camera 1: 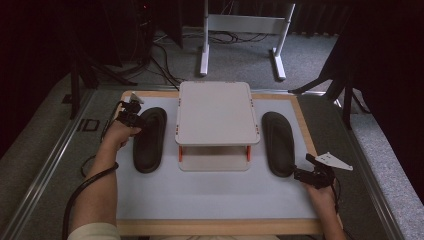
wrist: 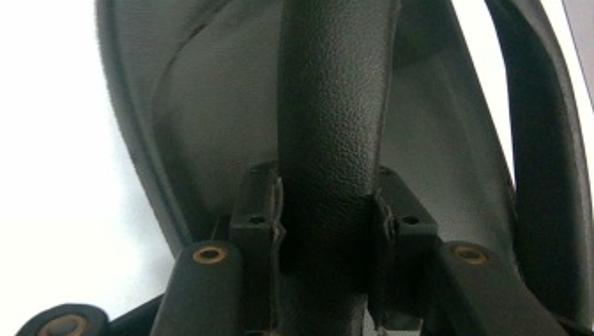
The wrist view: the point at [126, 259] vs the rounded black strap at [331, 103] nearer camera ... The rounded black strap at [331, 103].
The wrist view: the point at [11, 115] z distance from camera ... 12.2cm.
